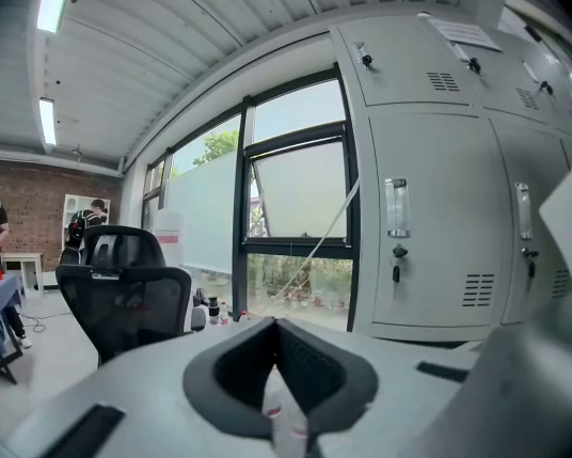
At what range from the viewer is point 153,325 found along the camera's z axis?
0.42 metres

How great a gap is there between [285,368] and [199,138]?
2498 millimetres

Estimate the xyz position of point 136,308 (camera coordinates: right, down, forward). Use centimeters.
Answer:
(-49.9, 26.0, 37.5)

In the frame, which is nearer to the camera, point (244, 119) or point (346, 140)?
point (346, 140)

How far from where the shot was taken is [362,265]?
0.909 feet

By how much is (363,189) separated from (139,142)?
3513mm

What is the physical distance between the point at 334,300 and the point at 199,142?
2384mm

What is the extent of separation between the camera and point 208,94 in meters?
1.31

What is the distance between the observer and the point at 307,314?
3.833ft

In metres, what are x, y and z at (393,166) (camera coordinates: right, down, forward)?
(0.200, -0.119, 0.263)

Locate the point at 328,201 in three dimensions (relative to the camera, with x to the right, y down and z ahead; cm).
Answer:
(30.4, -20.1, 114.2)

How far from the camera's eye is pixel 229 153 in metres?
1.53

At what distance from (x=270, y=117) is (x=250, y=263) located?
1383 millimetres

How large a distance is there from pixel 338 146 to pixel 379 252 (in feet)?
3.50

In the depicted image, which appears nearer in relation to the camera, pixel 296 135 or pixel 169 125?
pixel 296 135

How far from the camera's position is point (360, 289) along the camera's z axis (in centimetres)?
27.4

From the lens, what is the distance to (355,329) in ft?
0.88

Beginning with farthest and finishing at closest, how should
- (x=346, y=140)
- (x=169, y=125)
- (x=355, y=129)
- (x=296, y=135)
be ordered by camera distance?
(x=169, y=125) → (x=296, y=135) → (x=346, y=140) → (x=355, y=129)

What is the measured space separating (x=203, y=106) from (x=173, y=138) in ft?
2.89

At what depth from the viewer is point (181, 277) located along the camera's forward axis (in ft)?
1.50

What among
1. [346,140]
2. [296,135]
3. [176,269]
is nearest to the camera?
[176,269]

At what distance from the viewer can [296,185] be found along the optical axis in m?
1.25
